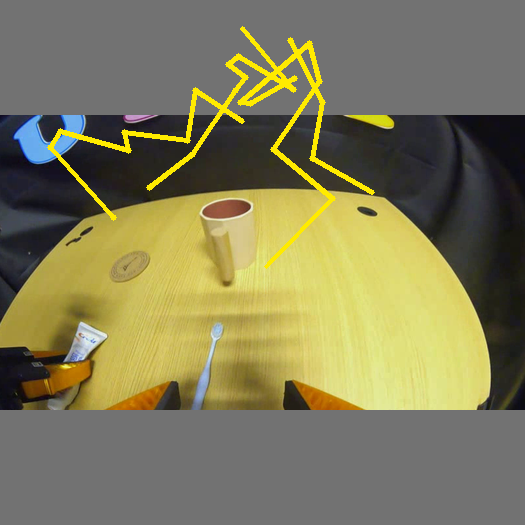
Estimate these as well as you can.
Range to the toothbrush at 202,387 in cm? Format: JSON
{"estimate_cm": 17.7}
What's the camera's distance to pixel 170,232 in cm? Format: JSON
{"estimate_cm": 44.7}
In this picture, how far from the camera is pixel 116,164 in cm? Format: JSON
{"estimate_cm": 43.5}
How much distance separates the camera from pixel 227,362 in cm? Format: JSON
{"estimate_cm": 20.6}
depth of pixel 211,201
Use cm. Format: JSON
{"estimate_cm": 57.3}
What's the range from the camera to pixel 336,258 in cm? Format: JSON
{"estimate_cm": 34.8}
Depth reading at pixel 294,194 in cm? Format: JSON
{"estimate_cm": 58.4}
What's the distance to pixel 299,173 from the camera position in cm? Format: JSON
{"estimate_cm": 55.1}
